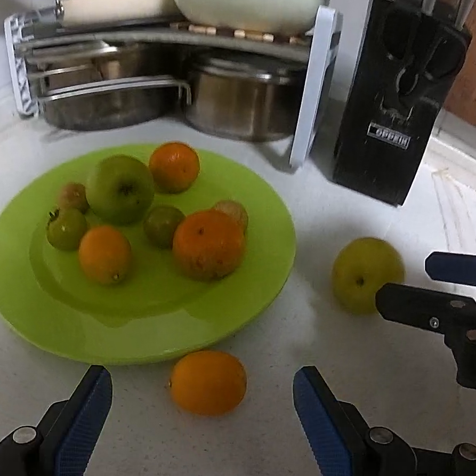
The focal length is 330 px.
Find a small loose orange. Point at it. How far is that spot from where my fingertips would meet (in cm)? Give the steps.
Where the fingertips would meet: at (201, 370), depth ~ 13.1 cm
Small loose orange: at (207, 381), depth ~ 14.2 cm
Forward = object depth - fingertip depth = 14.2 - 13.1 = 1.1 cm
Right of the fingertips ~ 0.2 cm
Down from the fingertips ~ 0.8 cm
Distance = sqrt(forward**2 + right**2 + down**2) = sqrt(1.1**2 + 0.2**2 + 0.8**2) = 1.4 cm
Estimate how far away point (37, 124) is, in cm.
38.3
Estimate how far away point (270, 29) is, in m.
0.223
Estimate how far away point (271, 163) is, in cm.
32.2
